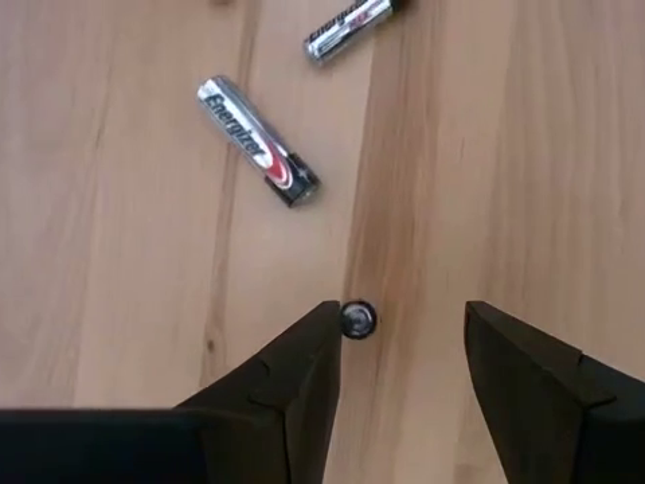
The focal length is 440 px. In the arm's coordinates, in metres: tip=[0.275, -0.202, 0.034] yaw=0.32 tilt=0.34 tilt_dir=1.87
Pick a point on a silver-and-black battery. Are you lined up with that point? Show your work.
Silver-and-black battery: pixel (258, 141)
Where the gripper would land: (391, 301)
Gap right in the image: about -0.043 m
Gap up in the image: about 0.053 m
Image right, in the arm's axes = (cos(yaw), sin(yaw)) = (cos(0.32), sin(0.32)) = (0.949, 0.315)
Image up, in the arm's axes = (-sin(yaw), cos(yaw)) = (-0.315, 0.949)
Move = gap right * image right + gap up * image up = -0.043 * (0.949, 0.315) + 0.053 * (-0.315, 0.949) = (-0.058, 0.037) m
Goal = tip + move = (0.275, -0.202) + (-0.058, 0.037) = (0.217, -0.165) m
Length of the move = sqrt((-0.058)^2 + 0.037^2) = 0.069 m
Lined up (within 0.02 m)? 0.069 >= 0.02, so no
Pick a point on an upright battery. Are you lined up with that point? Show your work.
Upright battery: pixel (358, 320)
Where the gripper would land: (391, 301)
Gap right in the image: about -0.011 m
Gap up in the image: about -0.006 m
Image right, in the arm's axes = (cos(yaw), sin(yaw)) = (cos(0.32), sin(0.32)) = (0.949, 0.315)
Image up, in the arm's axes = (-sin(yaw), cos(yaw)) = (-0.315, 0.949)
Move = gap right * image right + gap up * image up = -0.011 * (0.949, 0.315) + (-0.006) * (-0.315, 0.949) = (-0.009, -0.009) m
Goal = tip + move = (0.275, -0.202) + (-0.009, -0.009) = (0.266, -0.211) m
Length of the move = sqrt((-0.009)^2 + (-0.009)^2) = 0.013 m
Lined up (within 0.02 m)? 0.013 < 0.02, so yes
